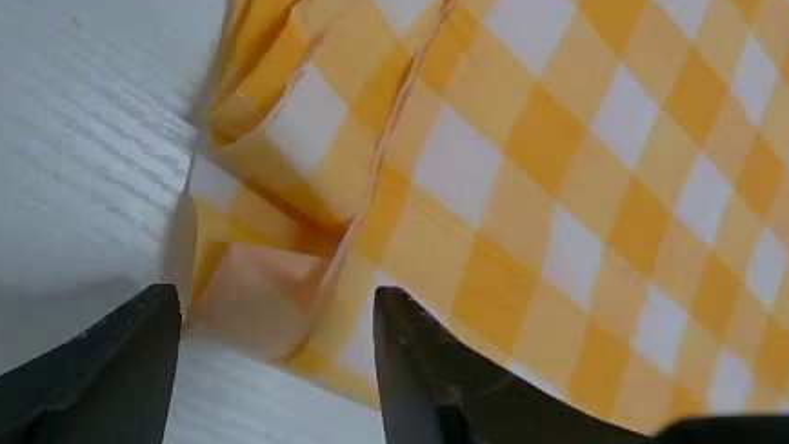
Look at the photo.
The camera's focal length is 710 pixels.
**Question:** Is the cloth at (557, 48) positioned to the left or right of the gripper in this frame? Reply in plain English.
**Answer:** Right.

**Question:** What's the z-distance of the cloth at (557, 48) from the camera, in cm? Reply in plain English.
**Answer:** The depth is 20.6 cm.

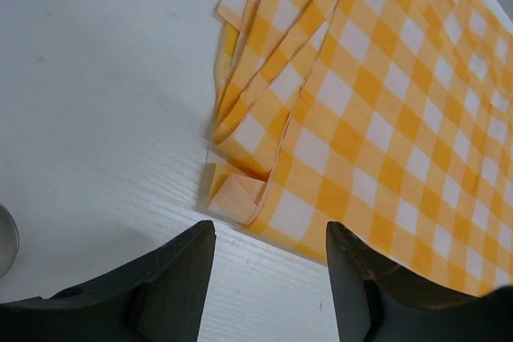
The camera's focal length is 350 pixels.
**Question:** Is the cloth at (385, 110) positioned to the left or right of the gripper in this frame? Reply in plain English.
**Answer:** Right.

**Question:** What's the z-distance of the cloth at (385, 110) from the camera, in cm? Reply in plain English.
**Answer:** The depth is 28.2 cm.

